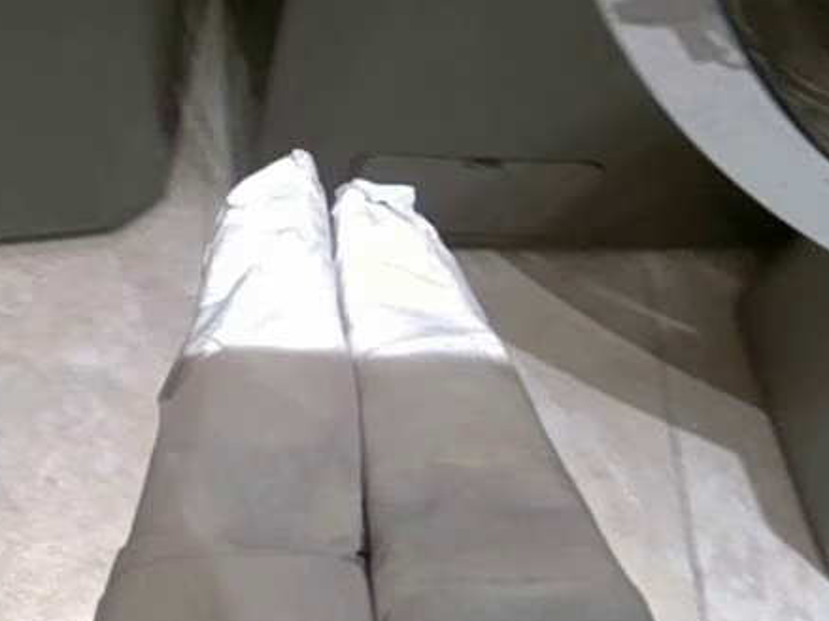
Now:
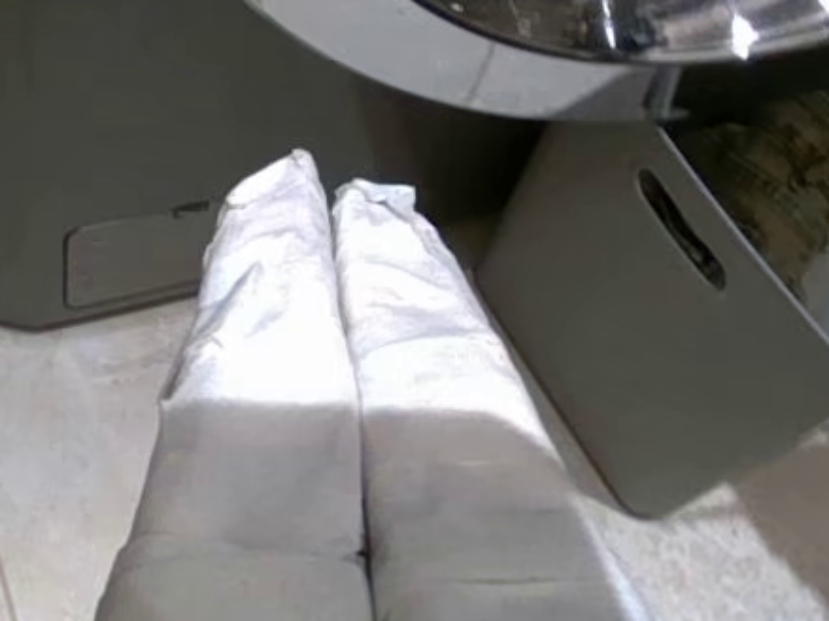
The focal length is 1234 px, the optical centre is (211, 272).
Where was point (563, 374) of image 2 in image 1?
[804, 423]
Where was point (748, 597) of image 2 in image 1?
out of view
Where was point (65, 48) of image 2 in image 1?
out of view
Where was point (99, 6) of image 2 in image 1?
out of view
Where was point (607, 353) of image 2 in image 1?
out of view
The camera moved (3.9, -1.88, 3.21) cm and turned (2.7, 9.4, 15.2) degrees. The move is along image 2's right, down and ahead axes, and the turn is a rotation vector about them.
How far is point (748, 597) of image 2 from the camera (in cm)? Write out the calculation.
In image 1: out of view, so can't triangulate
Depth ~ 84.8 cm
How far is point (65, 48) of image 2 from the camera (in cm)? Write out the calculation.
In image 1: out of view, so can't triangulate
Depth ~ 60.9 cm
